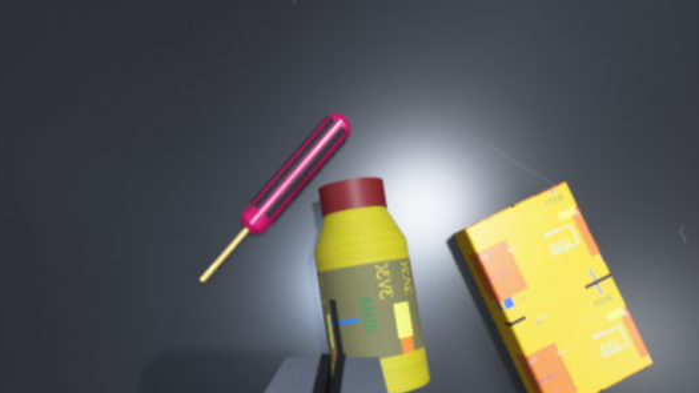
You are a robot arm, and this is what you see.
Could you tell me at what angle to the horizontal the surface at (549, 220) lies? approximately 0°
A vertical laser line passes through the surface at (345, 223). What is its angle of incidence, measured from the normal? approximately 31°
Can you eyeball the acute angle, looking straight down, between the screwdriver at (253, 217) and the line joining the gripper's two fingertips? approximately 50°
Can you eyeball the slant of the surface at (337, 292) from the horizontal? approximately 40°
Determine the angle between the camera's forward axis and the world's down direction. approximately 9°
